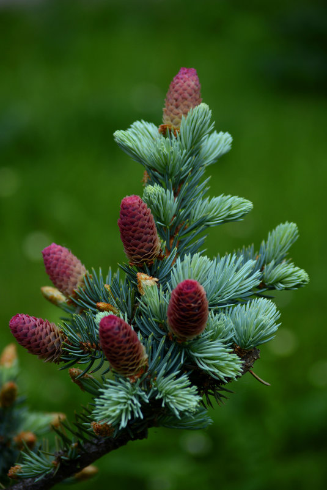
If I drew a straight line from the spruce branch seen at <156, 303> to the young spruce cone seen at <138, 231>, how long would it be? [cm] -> 4.6cm
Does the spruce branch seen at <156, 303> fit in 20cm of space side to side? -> yes
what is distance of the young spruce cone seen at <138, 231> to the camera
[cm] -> 47.1cm
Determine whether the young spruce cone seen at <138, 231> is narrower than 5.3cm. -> yes
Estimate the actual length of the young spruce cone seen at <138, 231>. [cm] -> 4.3cm
